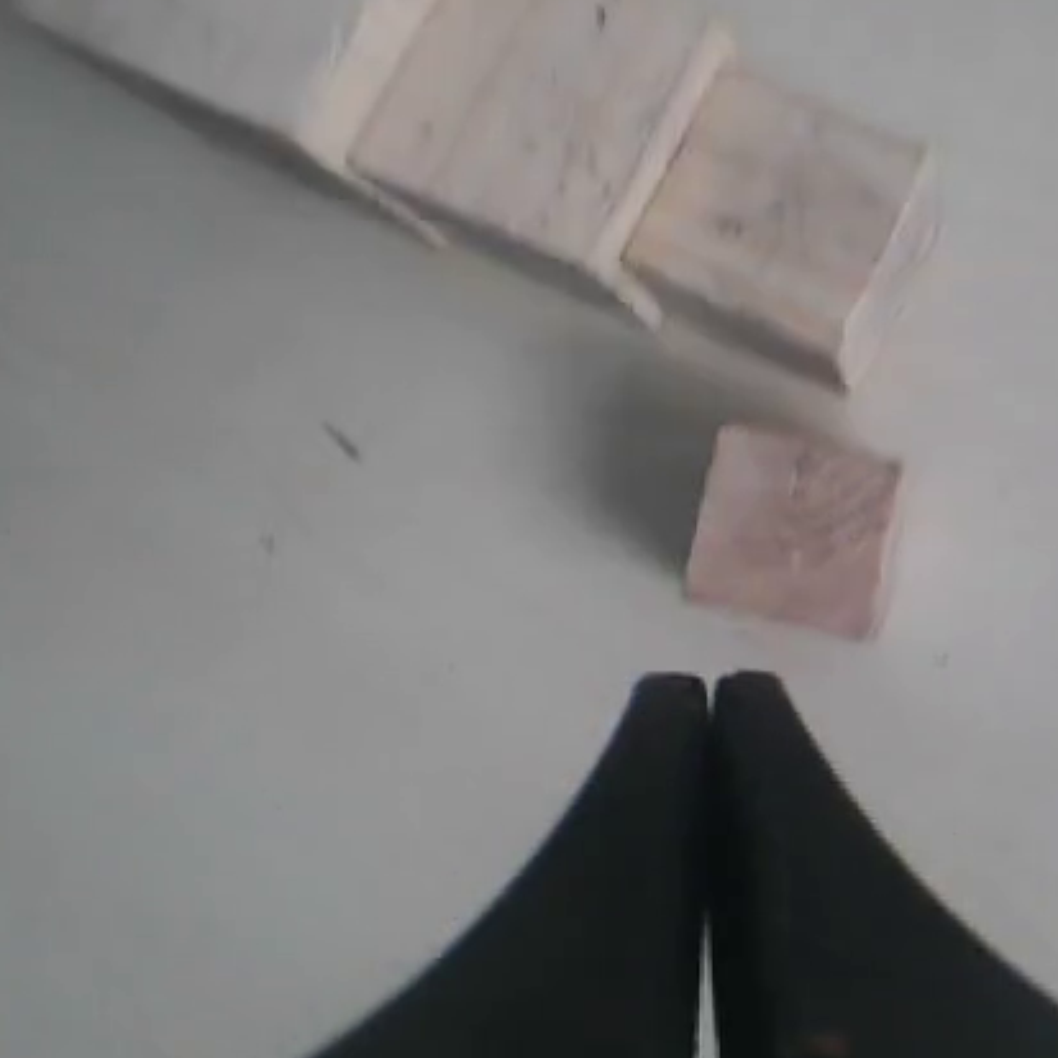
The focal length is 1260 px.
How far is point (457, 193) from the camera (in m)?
0.262
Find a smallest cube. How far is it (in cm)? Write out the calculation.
Pixel: (795, 529)
Endpoints: (701, 507), (890, 552)
Apparent span = sqrt((890 - 701)^2 + (552 - 507)^2) = 194 px
Physical span ≈ 3.9 cm
Depth = focal length * physical span / apparent span = 1260 * 3.9 / 194 = 25.3 cm
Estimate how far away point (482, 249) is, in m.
0.311
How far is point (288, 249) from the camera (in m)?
0.336
